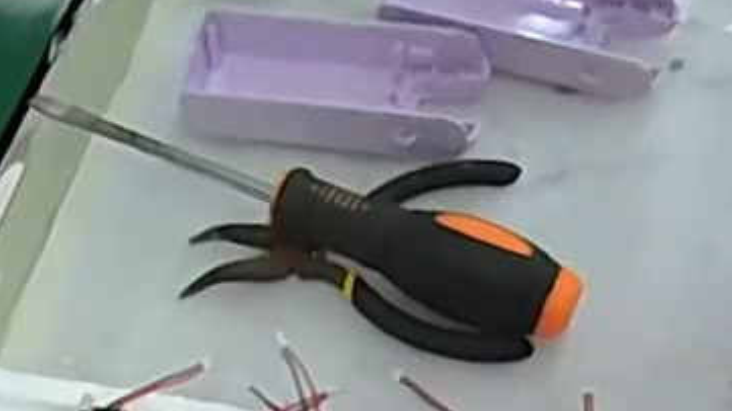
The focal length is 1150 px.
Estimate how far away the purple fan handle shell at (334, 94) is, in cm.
42.6
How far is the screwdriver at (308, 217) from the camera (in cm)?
39.5
